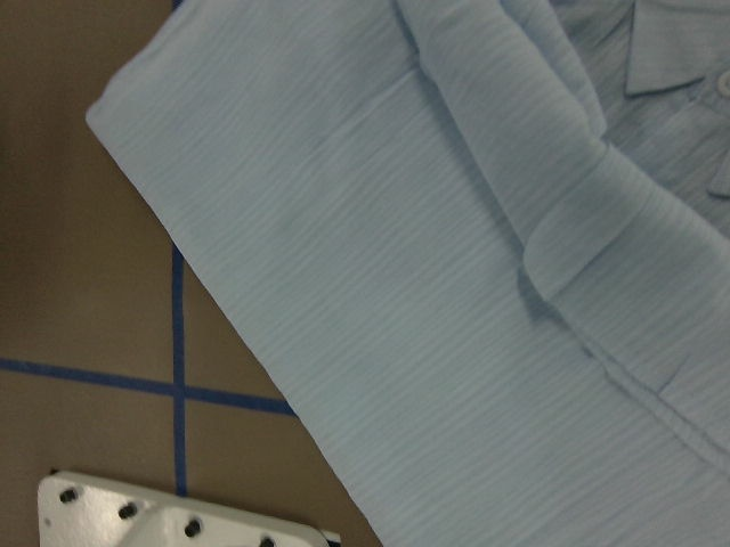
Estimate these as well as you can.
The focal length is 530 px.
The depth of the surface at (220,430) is 37.6 cm.
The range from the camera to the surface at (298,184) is 33.9 cm.
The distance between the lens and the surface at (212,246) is 36.3 cm.
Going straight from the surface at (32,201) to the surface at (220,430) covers 24.2 cm.
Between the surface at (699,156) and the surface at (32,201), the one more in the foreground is the surface at (699,156).
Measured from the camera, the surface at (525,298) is 29.6 cm away.
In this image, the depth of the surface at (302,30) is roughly 33.0 cm.
